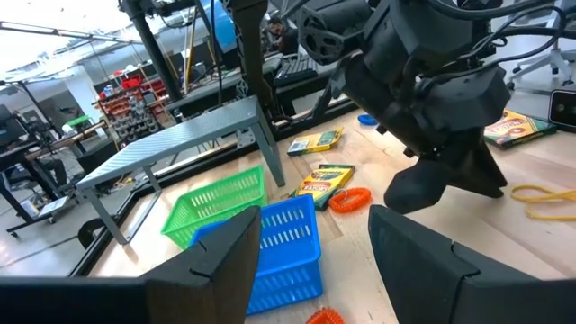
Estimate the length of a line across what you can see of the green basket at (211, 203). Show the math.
True span ~ 17.2 cm
Edges: (161, 233), (262, 178)
Apparent span = sqrt((262 - 161)**2 + (233 - 178)**2) = 115 px
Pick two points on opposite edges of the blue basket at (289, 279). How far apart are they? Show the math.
True span ~ 11.4 cm
Edges: (278, 202), (285, 305)
Apparent span = sqrt((285 - 278)**2 + (305 - 202)**2) = 103 px
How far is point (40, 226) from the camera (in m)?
3.716
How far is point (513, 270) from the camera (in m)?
0.062
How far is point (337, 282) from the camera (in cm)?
28.9
